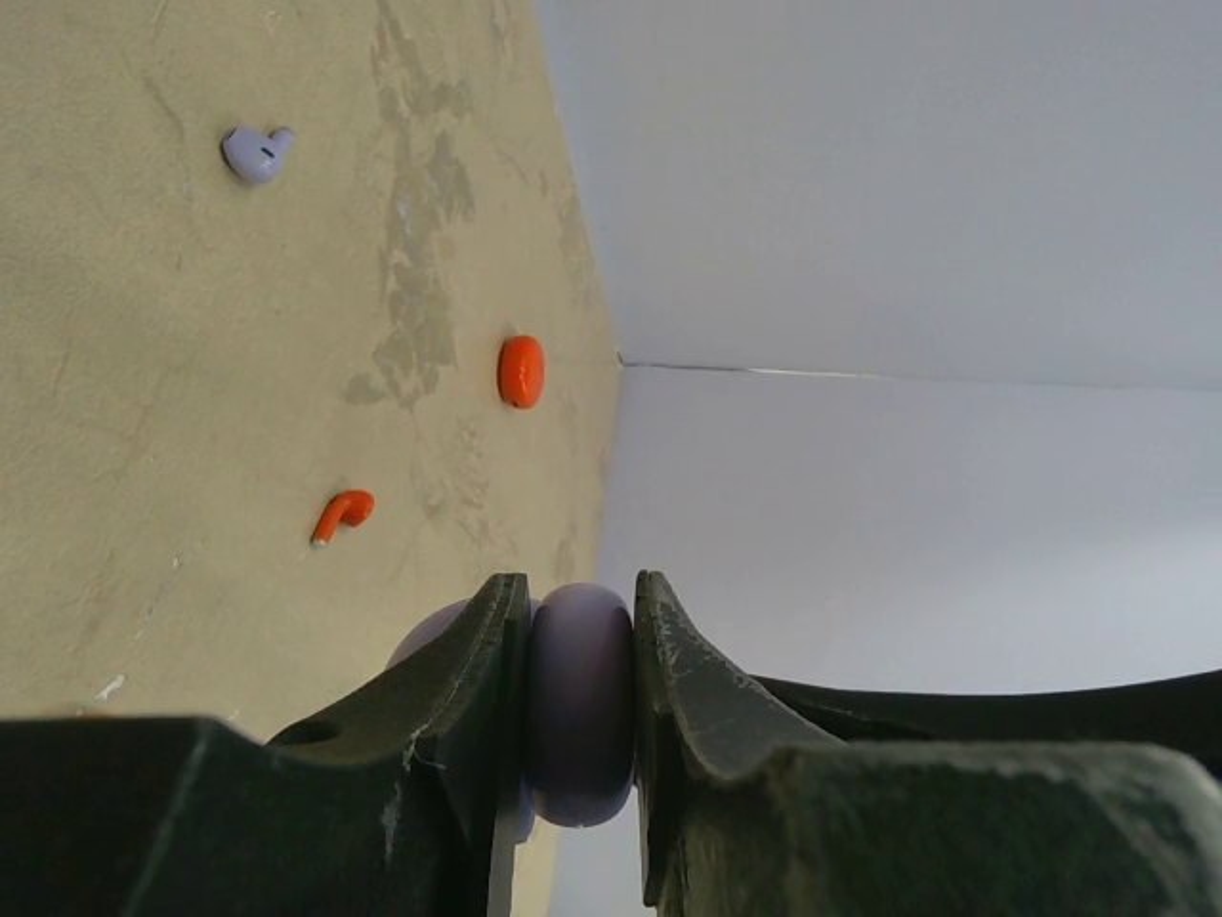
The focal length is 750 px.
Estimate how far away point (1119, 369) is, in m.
0.879
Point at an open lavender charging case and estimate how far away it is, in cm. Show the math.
Pixel: (579, 702)
Endpoints: (576, 825), (581, 583)
Apparent span = sqrt((581 - 576)^2 + (825 - 583)^2) = 242 px
Actual span ≈ 3.9 cm
Distance from the camera = focal length * actual span / apparent span = 750 * 3.9 / 242 = 12.1 cm
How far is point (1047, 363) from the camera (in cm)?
88.7
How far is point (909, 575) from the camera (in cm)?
84.3
